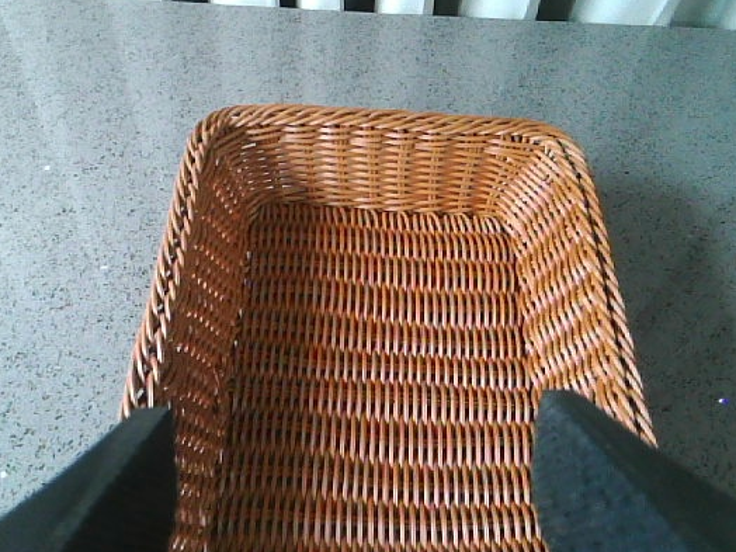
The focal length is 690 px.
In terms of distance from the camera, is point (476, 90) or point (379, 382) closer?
point (379, 382)

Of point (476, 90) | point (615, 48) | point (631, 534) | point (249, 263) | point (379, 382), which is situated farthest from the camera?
point (615, 48)

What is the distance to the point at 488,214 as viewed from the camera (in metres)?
0.464

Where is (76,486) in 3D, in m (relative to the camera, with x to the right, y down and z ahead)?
(-0.035, 0.025, 0.085)

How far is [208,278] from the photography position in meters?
0.388

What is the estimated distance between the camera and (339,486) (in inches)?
13.86

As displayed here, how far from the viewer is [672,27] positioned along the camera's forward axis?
24.74 inches

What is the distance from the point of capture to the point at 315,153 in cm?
44.4

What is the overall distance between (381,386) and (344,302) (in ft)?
0.195

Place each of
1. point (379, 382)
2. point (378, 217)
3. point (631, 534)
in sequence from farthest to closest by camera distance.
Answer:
point (378, 217)
point (379, 382)
point (631, 534)

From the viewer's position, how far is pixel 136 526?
0.093 meters

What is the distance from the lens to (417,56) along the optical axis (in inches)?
22.84

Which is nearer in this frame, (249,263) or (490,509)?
(490,509)

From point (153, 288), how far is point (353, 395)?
0.121 meters

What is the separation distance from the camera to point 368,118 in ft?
1.414

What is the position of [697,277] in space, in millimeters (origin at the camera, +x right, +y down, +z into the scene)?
(220, 1, 462)

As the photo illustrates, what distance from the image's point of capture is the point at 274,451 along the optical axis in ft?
1.186

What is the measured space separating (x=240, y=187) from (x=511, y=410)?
21.8cm

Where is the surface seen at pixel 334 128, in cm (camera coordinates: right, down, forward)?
(-2.1, -9.3, 43.2)

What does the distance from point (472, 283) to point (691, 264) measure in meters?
0.159

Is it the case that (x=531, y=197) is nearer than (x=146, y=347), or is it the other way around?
(x=146, y=347)

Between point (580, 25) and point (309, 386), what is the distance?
43.4 centimetres

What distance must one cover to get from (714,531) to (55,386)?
1.245ft
